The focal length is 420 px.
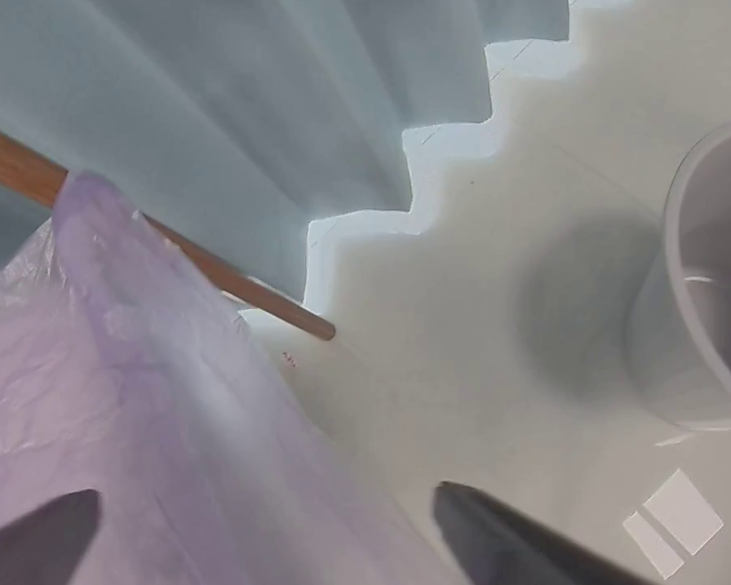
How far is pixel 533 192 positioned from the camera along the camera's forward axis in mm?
556

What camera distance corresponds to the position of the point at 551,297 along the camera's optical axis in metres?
0.508

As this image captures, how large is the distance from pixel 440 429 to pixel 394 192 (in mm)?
292

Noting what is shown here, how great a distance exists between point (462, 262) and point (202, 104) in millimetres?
370

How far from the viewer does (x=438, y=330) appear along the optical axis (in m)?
0.542

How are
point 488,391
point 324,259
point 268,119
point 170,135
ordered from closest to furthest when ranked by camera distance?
1. point 170,135
2. point 268,119
3. point 488,391
4. point 324,259

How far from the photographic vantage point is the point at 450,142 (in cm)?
62.6

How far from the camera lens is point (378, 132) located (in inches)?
17.81

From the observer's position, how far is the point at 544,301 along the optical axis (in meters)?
0.510

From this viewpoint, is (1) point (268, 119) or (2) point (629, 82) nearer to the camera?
(1) point (268, 119)

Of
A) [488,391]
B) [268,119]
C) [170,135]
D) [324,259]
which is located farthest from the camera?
[324,259]

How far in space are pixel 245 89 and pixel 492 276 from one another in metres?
0.366

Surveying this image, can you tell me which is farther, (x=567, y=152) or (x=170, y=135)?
(x=567, y=152)

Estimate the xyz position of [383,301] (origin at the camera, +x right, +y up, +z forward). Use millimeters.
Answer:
(24, -12, 579)

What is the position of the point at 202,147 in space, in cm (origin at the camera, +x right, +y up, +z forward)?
(-15.7, 14.6, 38.3)

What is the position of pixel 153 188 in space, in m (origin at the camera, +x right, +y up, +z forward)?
(-0.177, 0.090, 0.322)

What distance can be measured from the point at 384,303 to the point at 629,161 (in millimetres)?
381

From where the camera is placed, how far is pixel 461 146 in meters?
0.617

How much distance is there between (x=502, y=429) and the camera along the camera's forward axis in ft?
1.562

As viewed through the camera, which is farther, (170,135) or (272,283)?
(272,283)

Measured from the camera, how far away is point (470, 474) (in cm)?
47.0

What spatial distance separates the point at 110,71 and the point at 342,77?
0.204 metres

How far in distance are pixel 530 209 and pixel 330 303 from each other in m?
0.299
